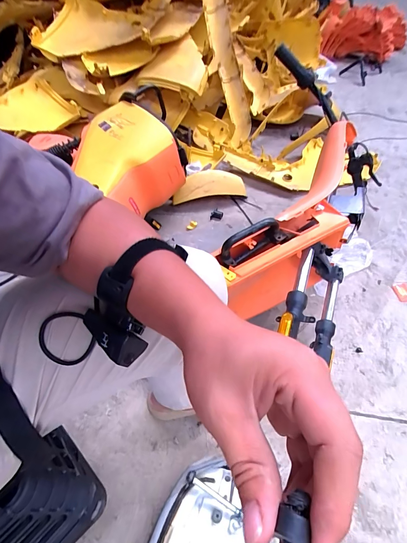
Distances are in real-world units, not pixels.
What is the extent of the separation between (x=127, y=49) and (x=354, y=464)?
4.775ft

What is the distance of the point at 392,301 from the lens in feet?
3.052

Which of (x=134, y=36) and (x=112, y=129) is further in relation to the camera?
(x=134, y=36)

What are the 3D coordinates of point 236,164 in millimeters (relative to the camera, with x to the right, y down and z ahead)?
(150, -493, 1373)

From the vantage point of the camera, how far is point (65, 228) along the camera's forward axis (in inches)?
11.24

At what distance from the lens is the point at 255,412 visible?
157mm

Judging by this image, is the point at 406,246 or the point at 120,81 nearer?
the point at 406,246

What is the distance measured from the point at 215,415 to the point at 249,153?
1442 millimetres

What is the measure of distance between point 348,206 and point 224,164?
0.672 metres

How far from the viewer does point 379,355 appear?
806 mm

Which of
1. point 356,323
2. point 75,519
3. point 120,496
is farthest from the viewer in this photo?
point 356,323

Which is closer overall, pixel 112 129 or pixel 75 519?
pixel 75 519

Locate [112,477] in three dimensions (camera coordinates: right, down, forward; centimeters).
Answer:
(-19.8, 44.6, 65.0)

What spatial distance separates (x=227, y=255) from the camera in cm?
62.4

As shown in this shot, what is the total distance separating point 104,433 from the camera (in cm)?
70.1

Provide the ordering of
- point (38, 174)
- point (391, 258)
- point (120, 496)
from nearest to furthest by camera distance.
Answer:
point (38, 174)
point (120, 496)
point (391, 258)

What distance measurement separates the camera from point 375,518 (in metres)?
0.597

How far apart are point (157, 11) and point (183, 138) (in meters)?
0.473

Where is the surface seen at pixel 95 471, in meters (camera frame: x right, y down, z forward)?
(-0.235, 0.437, 0.653)

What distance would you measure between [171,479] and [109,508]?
133 mm

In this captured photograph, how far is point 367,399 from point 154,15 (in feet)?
5.070

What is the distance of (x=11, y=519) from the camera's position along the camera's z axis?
410mm

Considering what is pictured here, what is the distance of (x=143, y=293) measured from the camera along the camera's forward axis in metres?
0.243
